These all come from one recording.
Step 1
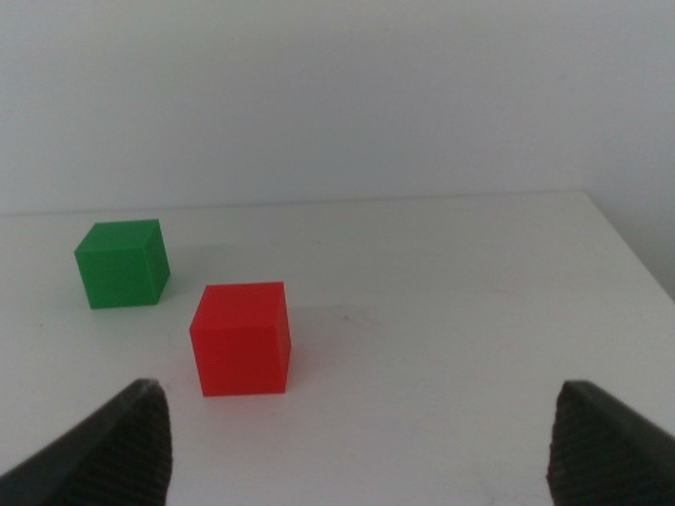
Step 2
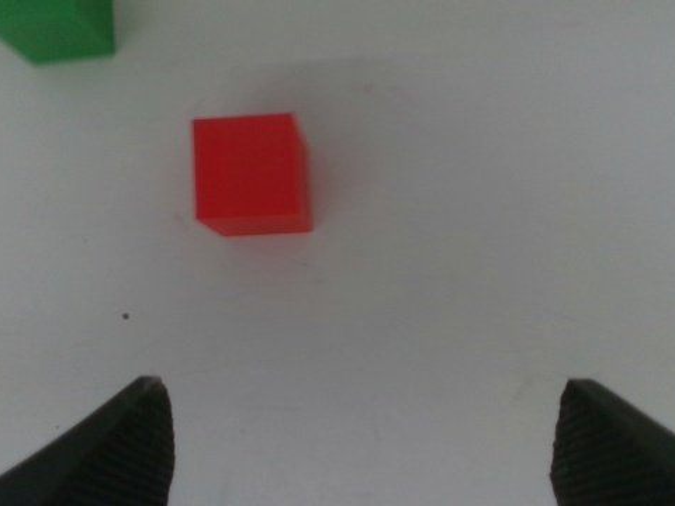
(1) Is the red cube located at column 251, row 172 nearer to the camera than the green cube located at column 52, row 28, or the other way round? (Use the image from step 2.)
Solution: The red cube.
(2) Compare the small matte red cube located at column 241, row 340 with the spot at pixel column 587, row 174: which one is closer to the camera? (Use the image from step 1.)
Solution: The small matte red cube located at column 241, row 340.
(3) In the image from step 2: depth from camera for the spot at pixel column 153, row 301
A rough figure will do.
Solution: 34 cm.
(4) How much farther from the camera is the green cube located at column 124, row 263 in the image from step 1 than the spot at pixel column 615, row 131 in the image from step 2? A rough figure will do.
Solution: 13 cm.
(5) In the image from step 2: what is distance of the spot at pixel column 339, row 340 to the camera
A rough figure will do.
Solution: 33 cm.
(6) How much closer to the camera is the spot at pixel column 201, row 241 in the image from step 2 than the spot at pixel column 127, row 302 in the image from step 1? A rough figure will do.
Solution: 14 cm.
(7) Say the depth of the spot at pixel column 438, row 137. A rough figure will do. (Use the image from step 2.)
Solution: 35 cm.
